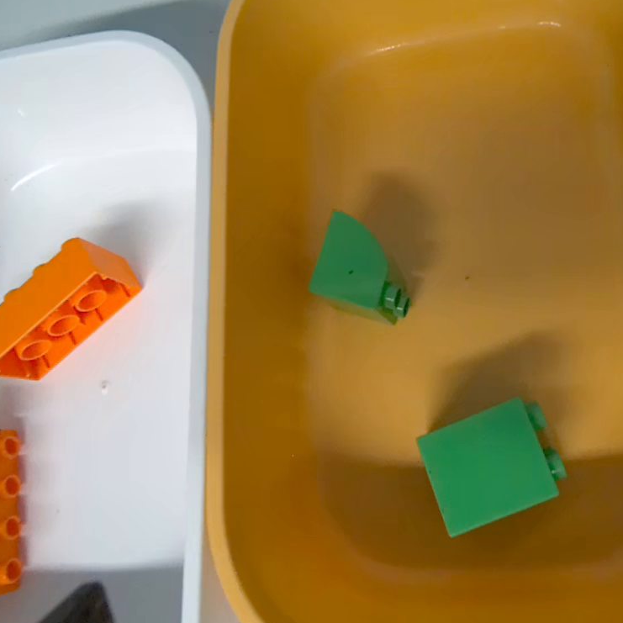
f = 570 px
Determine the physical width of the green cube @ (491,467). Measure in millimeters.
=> 38
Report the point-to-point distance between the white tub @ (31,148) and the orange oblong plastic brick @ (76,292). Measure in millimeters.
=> 80
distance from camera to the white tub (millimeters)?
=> 273
